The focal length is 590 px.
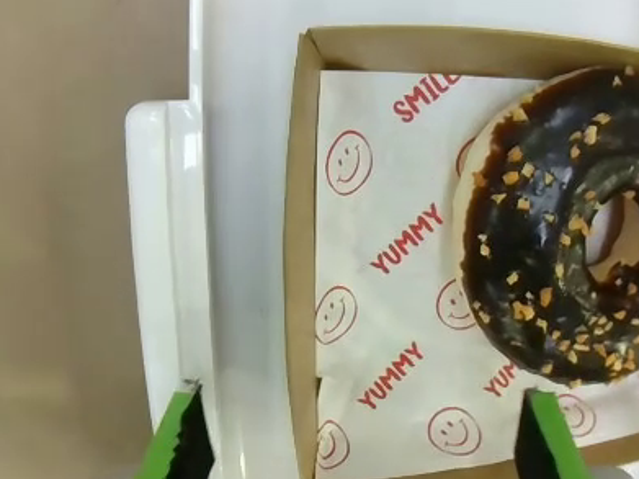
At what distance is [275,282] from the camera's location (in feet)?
0.560

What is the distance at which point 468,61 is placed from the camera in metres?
0.154

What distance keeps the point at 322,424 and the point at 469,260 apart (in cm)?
7.1

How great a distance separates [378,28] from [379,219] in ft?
0.187

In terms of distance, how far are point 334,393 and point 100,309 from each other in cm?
7.8

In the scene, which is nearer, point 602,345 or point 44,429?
point 602,345

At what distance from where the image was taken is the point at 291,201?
0.503 ft

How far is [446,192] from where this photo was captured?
172 mm

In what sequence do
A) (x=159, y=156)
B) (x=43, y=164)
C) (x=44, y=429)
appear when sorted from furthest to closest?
(x=44, y=429)
(x=43, y=164)
(x=159, y=156)

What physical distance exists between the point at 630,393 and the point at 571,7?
0.452 ft

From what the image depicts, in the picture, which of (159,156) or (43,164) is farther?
(43,164)

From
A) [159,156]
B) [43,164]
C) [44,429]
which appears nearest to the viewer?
[159,156]

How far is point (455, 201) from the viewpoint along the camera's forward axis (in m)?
0.169

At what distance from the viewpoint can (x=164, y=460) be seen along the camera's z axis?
0.362 feet

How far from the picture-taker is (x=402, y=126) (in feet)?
0.543

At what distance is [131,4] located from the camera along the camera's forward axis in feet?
0.510

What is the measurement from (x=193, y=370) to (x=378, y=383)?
58mm

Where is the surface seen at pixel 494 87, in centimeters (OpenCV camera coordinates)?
(5.1, -4.5, 16.4)

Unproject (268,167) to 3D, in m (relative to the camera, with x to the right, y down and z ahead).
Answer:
(-0.014, -0.020, 0.162)

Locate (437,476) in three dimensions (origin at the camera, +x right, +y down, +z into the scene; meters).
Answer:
(0.037, 0.076, 0.176)

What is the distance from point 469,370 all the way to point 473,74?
0.093m

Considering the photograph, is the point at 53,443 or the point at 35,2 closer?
the point at 35,2

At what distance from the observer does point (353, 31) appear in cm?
13.9
